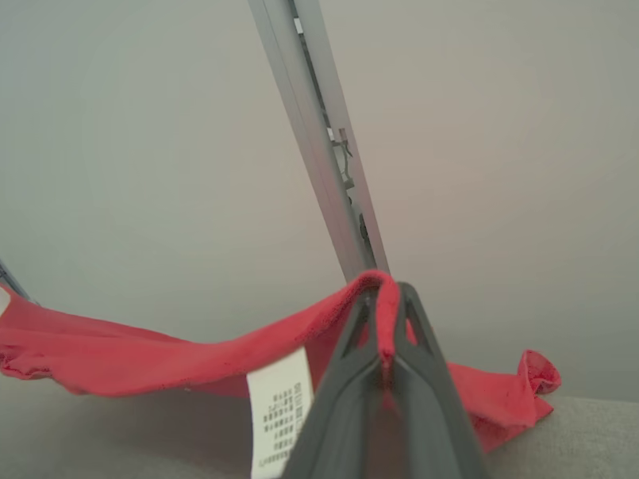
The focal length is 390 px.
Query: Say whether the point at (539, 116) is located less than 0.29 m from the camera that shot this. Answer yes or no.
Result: No.
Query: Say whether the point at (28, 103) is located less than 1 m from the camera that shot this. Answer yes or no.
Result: Yes.
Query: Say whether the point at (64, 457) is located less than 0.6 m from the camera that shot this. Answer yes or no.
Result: Yes.
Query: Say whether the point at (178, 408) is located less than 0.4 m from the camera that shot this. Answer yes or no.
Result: Yes.
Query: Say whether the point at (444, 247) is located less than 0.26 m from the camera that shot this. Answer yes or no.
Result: No.
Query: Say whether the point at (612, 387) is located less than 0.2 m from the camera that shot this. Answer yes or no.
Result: No.
